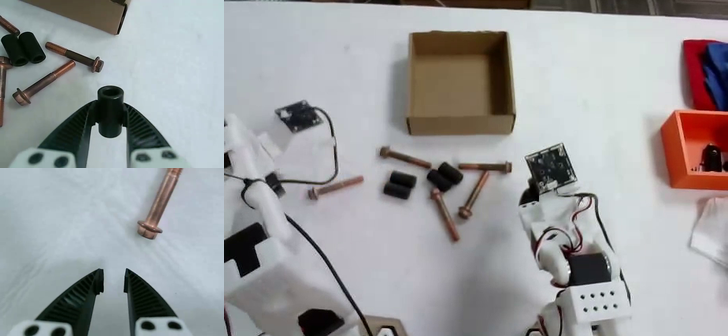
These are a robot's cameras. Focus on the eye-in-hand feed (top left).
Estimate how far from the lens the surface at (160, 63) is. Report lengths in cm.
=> 22.0
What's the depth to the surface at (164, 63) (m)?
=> 0.221
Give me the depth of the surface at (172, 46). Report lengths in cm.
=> 23.3
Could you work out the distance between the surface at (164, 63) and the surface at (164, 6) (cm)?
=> 10.2
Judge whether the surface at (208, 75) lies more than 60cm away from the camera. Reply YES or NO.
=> NO
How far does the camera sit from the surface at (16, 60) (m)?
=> 0.173
